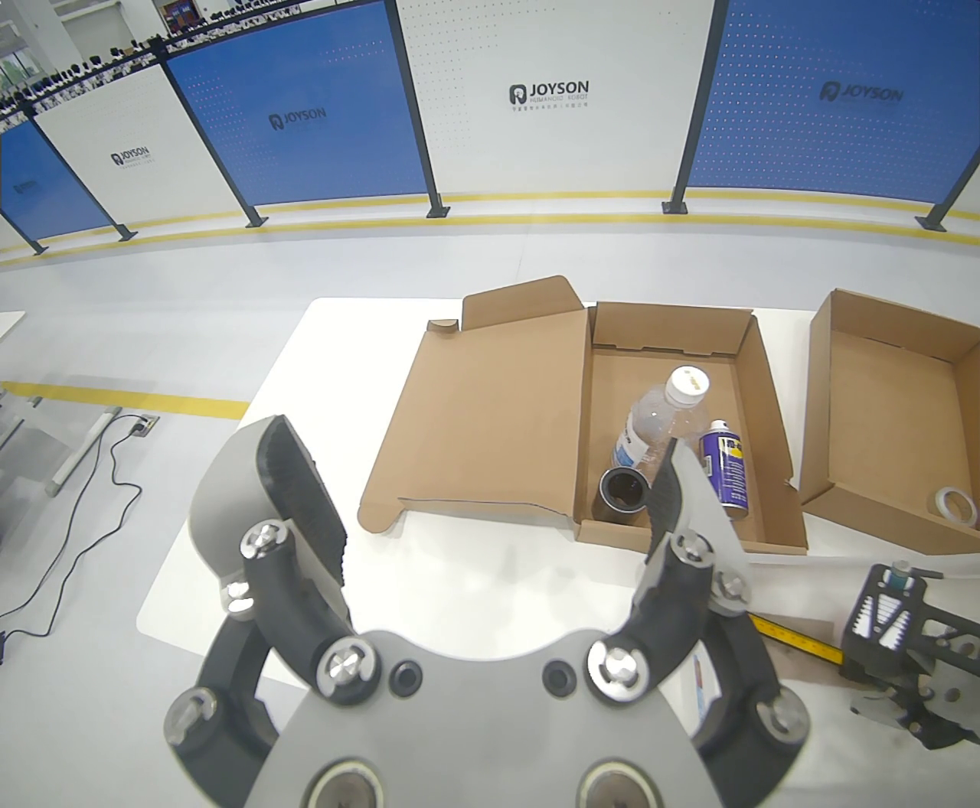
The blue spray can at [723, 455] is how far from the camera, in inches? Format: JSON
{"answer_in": 15.7}
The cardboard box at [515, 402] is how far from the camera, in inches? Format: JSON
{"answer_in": 18.6}
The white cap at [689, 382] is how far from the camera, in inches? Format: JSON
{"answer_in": 11.5}
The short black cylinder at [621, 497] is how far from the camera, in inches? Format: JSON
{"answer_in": 14.8}
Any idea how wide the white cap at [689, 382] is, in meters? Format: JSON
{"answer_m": 0.029}
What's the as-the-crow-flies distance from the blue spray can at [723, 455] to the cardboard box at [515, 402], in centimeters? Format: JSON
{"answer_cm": 24.3}
